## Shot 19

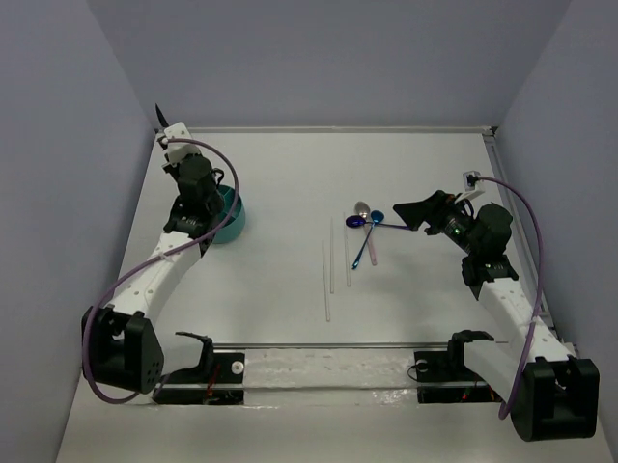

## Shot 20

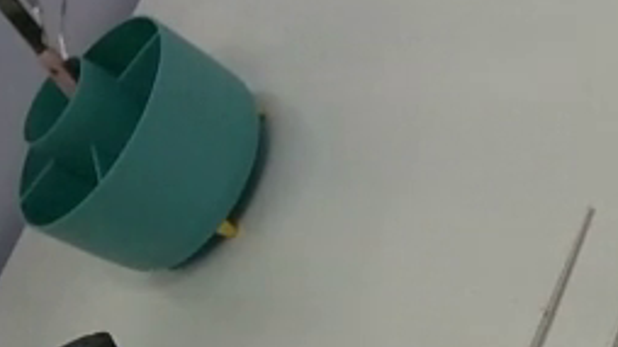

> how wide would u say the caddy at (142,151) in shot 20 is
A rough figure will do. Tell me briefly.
148 millimetres or so.
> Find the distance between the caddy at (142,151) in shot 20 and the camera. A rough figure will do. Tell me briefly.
Around 538 millimetres.
